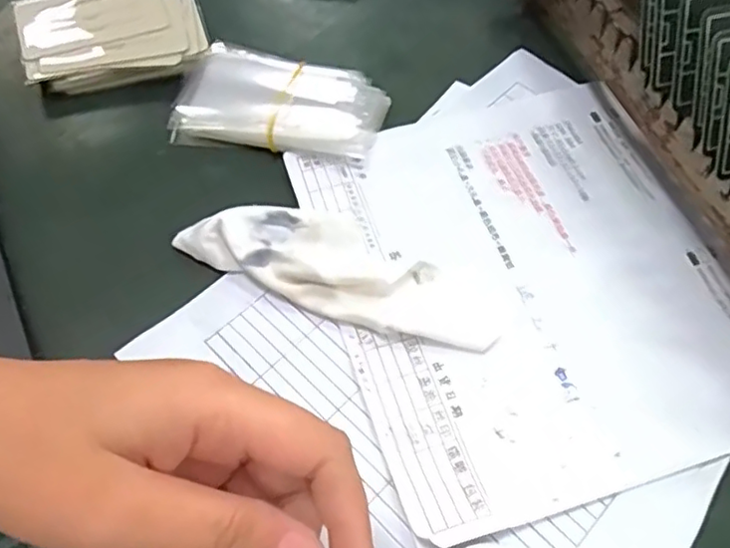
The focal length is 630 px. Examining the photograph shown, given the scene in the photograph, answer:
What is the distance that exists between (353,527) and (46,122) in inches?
11.49

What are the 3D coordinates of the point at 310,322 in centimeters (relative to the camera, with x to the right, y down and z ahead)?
(-2.6, 2.3, 29.4)

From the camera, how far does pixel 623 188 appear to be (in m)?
0.338

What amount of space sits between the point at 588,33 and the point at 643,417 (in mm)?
208

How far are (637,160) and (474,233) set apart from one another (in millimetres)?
107

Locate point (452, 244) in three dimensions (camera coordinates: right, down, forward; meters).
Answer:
(0.043, -0.015, 0.313)

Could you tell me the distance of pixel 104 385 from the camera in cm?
17.3

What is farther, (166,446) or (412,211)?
(412,211)

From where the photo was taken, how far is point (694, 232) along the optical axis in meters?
0.327

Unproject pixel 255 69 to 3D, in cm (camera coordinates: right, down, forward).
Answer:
(-6.2, -11.6, 35.1)

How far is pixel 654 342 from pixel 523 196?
0.314ft

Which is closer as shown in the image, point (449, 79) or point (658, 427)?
point (658, 427)

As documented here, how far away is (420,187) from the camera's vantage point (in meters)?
0.331

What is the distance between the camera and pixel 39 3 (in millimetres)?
380

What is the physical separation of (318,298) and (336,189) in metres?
0.066

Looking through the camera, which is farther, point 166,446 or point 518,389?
point 518,389

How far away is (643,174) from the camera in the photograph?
13.52 inches

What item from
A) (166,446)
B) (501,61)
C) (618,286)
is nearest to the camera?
(166,446)

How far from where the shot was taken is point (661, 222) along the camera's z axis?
32.7cm

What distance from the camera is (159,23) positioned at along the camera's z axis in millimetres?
371

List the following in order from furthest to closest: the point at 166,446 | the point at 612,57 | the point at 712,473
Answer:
the point at 612,57 > the point at 712,473 > the point at 166,446

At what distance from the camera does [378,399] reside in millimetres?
276

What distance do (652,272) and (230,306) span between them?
20.6cm
